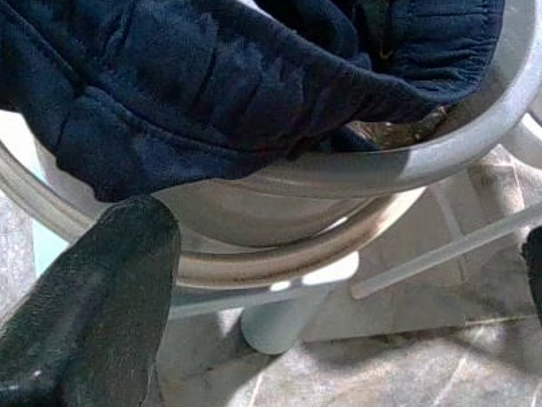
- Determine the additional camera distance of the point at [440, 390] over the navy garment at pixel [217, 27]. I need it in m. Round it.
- 0.63 metres
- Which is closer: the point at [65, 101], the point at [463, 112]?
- The point at [65, 101]
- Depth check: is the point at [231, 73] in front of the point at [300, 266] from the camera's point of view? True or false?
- True
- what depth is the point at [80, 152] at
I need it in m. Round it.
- 0.15 metres
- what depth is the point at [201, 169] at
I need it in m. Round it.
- 0.16 metres
